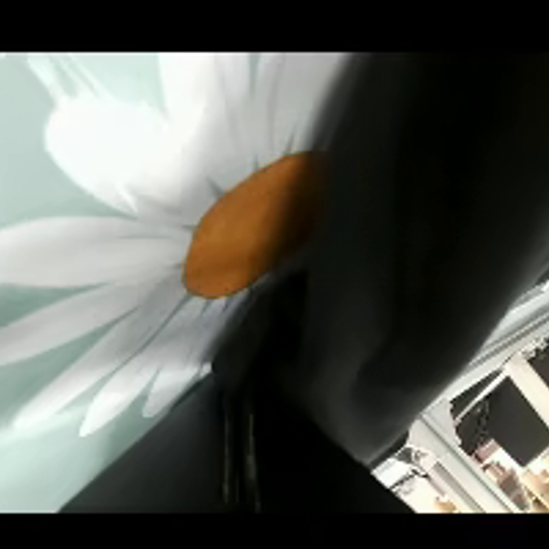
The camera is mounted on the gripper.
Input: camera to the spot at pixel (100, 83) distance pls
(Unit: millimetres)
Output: 83 mm
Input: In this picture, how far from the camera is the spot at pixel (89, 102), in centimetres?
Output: 8.4 cm
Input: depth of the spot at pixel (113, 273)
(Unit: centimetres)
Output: 11.3 cm
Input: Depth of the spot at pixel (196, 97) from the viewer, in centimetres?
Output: 9.6 cm
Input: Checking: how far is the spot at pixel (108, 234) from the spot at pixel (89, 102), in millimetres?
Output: 26 mm
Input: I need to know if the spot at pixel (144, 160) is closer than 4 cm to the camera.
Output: no
